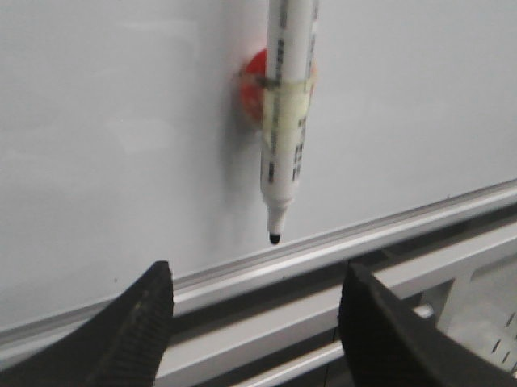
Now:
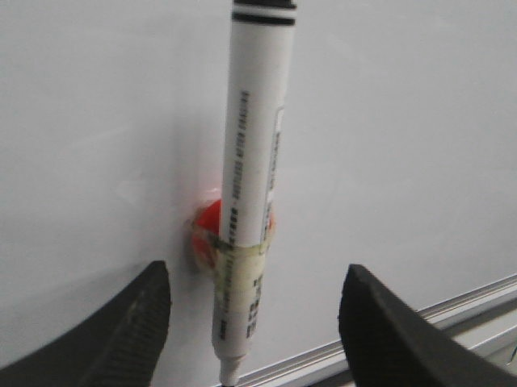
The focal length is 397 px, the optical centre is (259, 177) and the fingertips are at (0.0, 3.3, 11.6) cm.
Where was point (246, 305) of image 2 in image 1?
[292, 145]
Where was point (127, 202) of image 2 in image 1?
[180, 41]
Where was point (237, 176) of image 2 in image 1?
[283, 3]
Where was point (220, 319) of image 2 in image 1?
[269, 162]
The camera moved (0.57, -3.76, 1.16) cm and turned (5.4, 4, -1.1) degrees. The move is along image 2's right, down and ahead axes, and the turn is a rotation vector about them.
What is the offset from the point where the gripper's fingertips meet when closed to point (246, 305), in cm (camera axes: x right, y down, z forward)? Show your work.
Same point in image 1: (292, 145)
Lens distortion: small
With the camera's turn undone = (292, 145) rotated by (-5.4, -4, 1.1) degrees = (264, 183)
Disparity in y = 183 - 305 = -122 px
Pixels from centre = 183 - 177 = 6 px
Depth = (focal length · move down - pixels from centre · move ahead) / disparity = (397 · (-3.76) - 6 · 1.16) / (-122) = (-1492.72 - 6.96) / (-122) = -1499.68 / (-122) = 12.3 cm
Right of the camera = (x - centre x) · depth / focal length = (246 - 259) · 12.3 / 397 = -0.4 cm
Down from the camera = (y - centre y) · depth / focal length = (305 - 177) · 12.3 / 397 = 4.0 cm
From the fingertips = (right, down, depth) - fingertips = (-0.4, 4.0, 12.3) - (0.0, 3.3, 11.6) = (-0.4, 0.7, 0.7) cm
Between the fingers? yes
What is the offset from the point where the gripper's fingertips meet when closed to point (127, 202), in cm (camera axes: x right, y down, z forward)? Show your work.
Same point in image 1: (180, 41)
Lens distortion: small
With the camera's turn undone = (180, 41) rotated by (-5.4, -4, 1.1) degrees = (156, 78)
Disparity in y = 78 - 202 = -124 px
Pixels from centre = 78 - 177 = -99 px
Depth = (focal length · move down - pixels from centre · move ahead) / disparity = (397 · (-3.76) - (-99) · 1.16) / (-124) = (-1492.72 - (-114.84)) / (-124) = -1377.88 / (-124) = 11.1 cm
Right of the camera = (x - centre x) · depth / focal length = (127 - 259) · 11.1 / 397 = -3.7 cm
Down from the camera = (y - centre y) · depth / focal length = (202 - 177) · 11.1 / 397 = 0.7 cm
From the fingertips = (right, down, depth) - fingertips = (-3.7, 0.7, 11.1) - (0.0, 3.3, 11.6) = (-3.7, -2.6, -0.5) cm
Between the fingers? no
